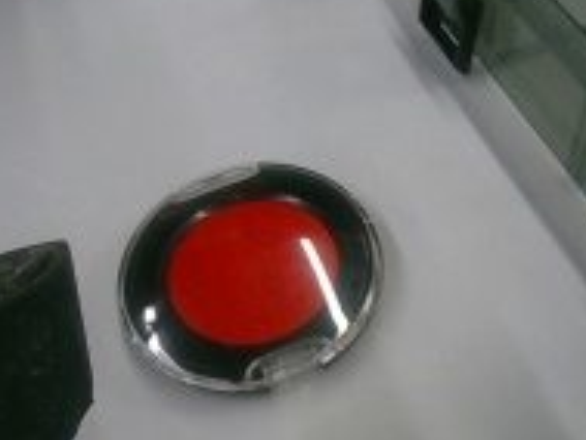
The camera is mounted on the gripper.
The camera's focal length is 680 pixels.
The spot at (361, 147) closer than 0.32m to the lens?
Yes

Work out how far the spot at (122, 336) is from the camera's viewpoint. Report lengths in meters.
0.163m

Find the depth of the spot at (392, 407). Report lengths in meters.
0.142m

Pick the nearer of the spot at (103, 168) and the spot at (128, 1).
The spot at (103, 168)

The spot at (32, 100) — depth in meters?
0.219m

